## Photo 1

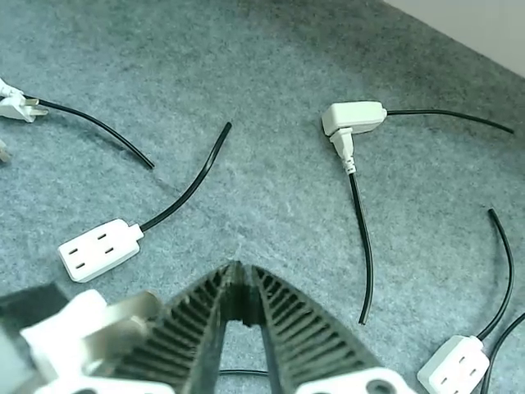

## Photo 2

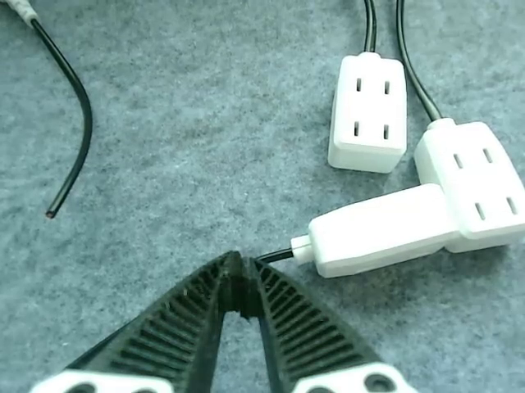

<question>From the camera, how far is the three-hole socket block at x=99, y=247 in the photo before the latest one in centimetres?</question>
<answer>27.2</answer>
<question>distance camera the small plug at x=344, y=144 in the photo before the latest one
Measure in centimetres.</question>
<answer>32.1</answer>
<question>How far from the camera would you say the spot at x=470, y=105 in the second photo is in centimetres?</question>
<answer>17.6</answer>
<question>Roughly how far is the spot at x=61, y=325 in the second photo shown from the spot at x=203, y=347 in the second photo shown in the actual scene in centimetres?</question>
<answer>9.2</answer>
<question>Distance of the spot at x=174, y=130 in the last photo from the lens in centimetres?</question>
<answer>17.8</answer>
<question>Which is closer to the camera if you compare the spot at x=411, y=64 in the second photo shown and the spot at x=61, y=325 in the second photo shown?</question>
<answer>spot at x=61, y=325 in the second photo shown</answer>
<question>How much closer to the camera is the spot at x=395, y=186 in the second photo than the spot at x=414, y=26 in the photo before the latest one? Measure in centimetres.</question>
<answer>23.3</answer>
